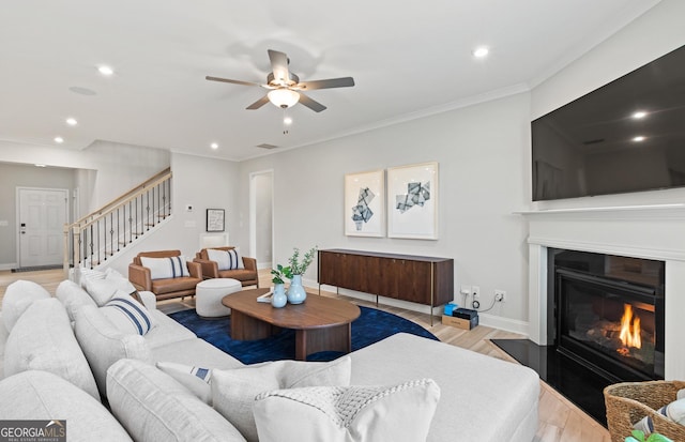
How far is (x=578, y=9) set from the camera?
2.38 metres

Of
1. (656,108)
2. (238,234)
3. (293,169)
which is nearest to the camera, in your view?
(656,108)

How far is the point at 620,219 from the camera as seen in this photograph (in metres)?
2.48

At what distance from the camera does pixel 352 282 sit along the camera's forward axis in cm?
489

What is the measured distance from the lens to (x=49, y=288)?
5.95 metres

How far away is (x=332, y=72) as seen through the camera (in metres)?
3.35

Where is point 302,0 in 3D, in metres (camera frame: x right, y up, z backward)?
(-0.27, 1.51, -2.27)

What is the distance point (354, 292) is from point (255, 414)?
4.74 metres

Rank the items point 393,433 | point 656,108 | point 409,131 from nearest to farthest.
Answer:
point 393,433, point 656,108, point 409,131

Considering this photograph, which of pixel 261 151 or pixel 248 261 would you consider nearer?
pixel 248 261

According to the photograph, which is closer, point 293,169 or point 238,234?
point 293,169

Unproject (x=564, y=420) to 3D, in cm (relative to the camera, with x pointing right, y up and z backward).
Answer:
(144, -129, -215)

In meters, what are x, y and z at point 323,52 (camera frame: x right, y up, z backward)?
(-0.17, 1.51, -2.97)

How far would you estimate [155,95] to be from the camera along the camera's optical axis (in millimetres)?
3967

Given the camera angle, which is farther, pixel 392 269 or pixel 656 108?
pixel 392 269

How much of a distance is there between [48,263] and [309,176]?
727cm

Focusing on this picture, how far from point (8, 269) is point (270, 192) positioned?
631 cm

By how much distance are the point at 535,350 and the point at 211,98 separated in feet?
14.9

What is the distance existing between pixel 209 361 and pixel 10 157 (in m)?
7.01

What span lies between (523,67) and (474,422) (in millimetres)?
3266

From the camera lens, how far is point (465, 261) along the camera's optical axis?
4.18 meters

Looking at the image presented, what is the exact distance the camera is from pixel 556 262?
327 centimetres

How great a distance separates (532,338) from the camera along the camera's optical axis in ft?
11.3
